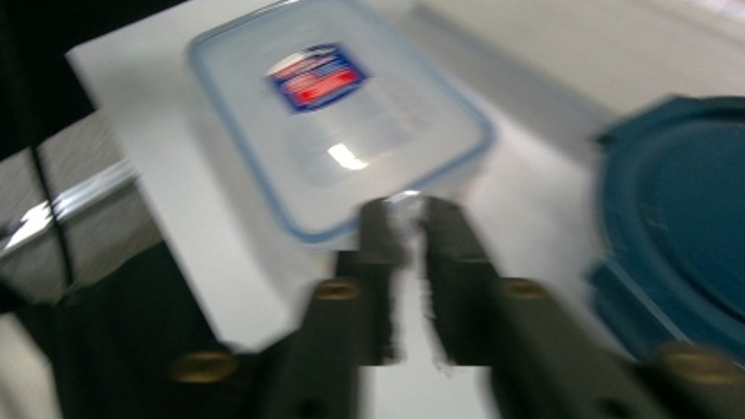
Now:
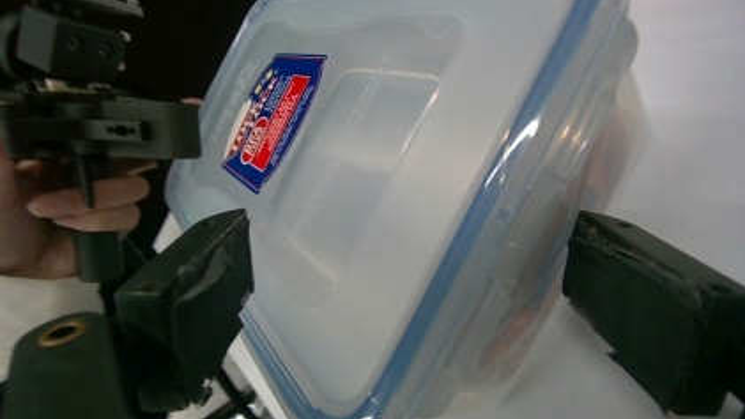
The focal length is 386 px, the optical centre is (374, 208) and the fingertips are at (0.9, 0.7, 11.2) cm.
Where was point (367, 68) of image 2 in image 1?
[385, 104]
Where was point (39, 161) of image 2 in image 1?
out of view
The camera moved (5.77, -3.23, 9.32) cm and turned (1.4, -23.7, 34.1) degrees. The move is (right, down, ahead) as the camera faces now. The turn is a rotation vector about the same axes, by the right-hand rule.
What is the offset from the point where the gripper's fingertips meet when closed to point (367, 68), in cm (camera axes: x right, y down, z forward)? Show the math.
Match in image 1: (385, 104)
Lens distortion: small
Without the rotation = (385, 104) rotated by (-1.4, 23.7, -34.1) degrees = (481, 71)
Disparity in x = 481 - 367 = 114 px
Pixels from centre = 481 - 374 = 107 px
Depth = (focal length * move right - pixels from centre * move ahead) / disparity = (386 * 5.77 - 107 * 9.32) / 114 = (2227.22 - 997.24) / 114 = 1229.98 / 114 = 10.8 cm
Right of the camera = (x - centre x) * depth / focal length = (367 - 374) * 10.8 / 386 = -0.2 cm
Down from the camera = (y - centre y) * depth / focal length = (68 - 208) * 10.8 / 386 = -3.9 cm
From the fingertips = (right, down, depth) - fingertips = (-0.2, -3.9, 10.8) - (0.9, 0.7, 11.2) = (-1.1, -4.6, -0.4) cm
Between the fingers? no
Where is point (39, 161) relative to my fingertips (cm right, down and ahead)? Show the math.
Match in image 1: out of view, so can't triangulate
Depth by eye ≈ 19.8 cm
Right of the camera ≈ -17.4 cm
Down from the camera ≈ -2.4 cm
From the fingertips = (right, down, depth) - fingertips = (-17.4, -2.4, 19.8) - (0.9, 0.7, 11.2) = (-18.3, -3.1, 8.6) cm
Between the fingers? no
